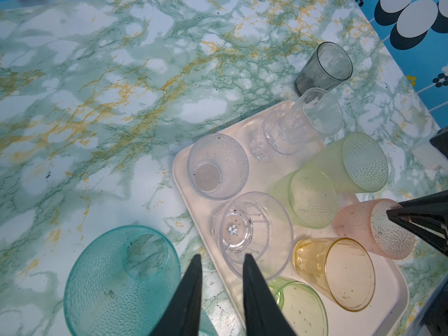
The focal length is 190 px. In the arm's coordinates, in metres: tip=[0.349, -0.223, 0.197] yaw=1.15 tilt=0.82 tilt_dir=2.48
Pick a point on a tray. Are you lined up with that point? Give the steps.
Tray: pixel (373, 321)
Where the gripper would land, going straight down: (186, 238)
Error right in the picture ~ 0.296 m
Error up in the picture ~ -0.121 m
Picture right, in the arm's axes = (cos(yaw), sin(yaw)) = (cos(1.15), sin(1.15)) = (0.408, 0.913)
Picture up, in the arm's axes = (-sin(yaw), cos(yaw)) = (-0.913, 0.408)
Move = error right * picture right + error up * picture up = 0.296 * (0.408, 0.913) + (-0.121) * (-0.913, 0.408) = (0.231, 0.221) m
Target = tip + move = (0.349, -0.223) + (0.231, 0.221) = (0.580, -0.002) m
Length of the move = sqrt(0.231**2 + 0.221**2) = 0.320 m
Lined up (within 0.02 m)? 0.320 >= 0.02, so no
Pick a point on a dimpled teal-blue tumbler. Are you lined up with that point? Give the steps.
Dimpled teal-blue tumbler: pixel (123, 281)
Where the gripper would land, going straight down: (186, 238)
Error right in the picture ~ -0.072 m
Error up in the picture ~ -0.041 m
Picture right, in the arm's axes = (cos(yaw), sin(yaw)) = (cos(1.15), sin(1.15)) = (0.408, 0.913)
Picture up, in the arm's axes = (-sin(yaw), cos(yaw)) = (-0.913, 0.408)
Move = error right * picture right + error up * picture up = -0.072 * (0.408, 0.913) + (-0.041) * (-0.913, 0.408) = (0.008, -0.082) m
Target = tip + move = (0.349, -0.223) + (0.008, -0.082) = (0.357, -0.305) m
Length of the move = sqrt(0.008**2 + (-0.082)**2) = 0.082 m
Lined up (within 0.02 m)? 0.082 >= 0.02, so no
